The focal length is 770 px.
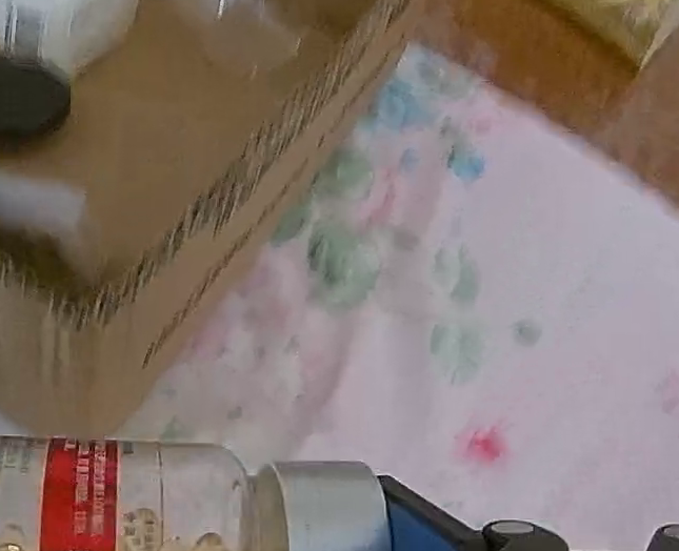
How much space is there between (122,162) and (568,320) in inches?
7.30

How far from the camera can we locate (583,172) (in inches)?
14.66

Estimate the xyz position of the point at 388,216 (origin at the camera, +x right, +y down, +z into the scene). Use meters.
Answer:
(0.020, -0.024, 0.314)

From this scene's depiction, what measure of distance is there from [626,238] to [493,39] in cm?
14.3

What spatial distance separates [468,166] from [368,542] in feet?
0.824

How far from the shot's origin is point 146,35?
320mm

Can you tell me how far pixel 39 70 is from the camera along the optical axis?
0.867ft

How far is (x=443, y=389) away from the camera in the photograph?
0.273 meters

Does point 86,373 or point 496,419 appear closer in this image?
point 86,373

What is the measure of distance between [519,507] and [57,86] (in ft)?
0.717

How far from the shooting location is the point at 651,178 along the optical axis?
0.396 metres

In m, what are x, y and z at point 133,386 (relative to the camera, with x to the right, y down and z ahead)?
(-0.056, 0.031, 0.208)

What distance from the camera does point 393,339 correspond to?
279 mm

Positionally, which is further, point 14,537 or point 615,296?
point 615,296

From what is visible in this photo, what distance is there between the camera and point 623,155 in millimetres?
399

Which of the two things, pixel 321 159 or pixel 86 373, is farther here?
pixel 321 159

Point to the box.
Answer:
[28, 249]

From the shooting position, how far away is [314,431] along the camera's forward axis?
248 millimetres
